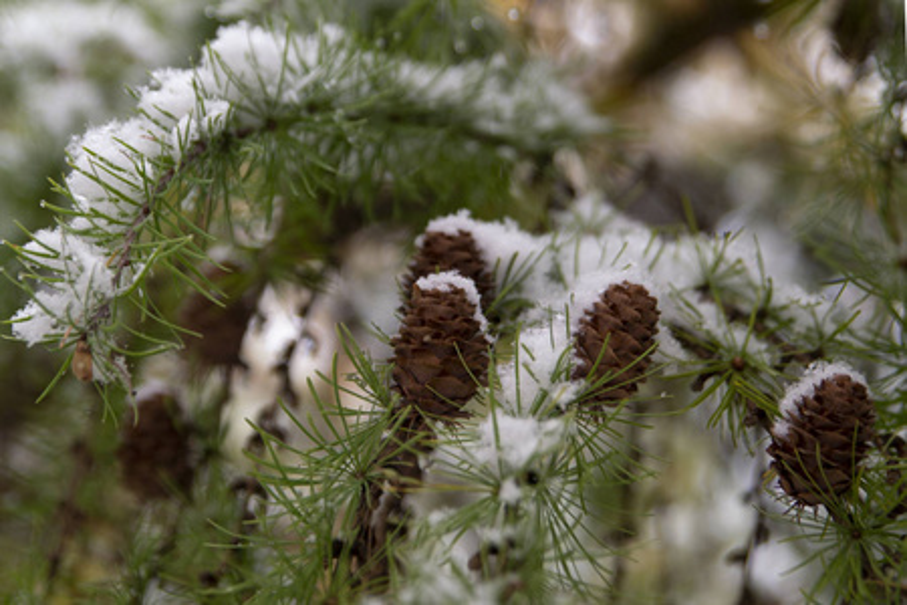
From end to end, how long is the brown pine cone at (440, 349) (cm)?

3.1 centimetres

Please report the distance between the lens and the brown pine cone at (440, 349). [cm]

21.7 centimetres

How broad is the brown pine cone at (440, 349) (cm)?

2.0 centimetres

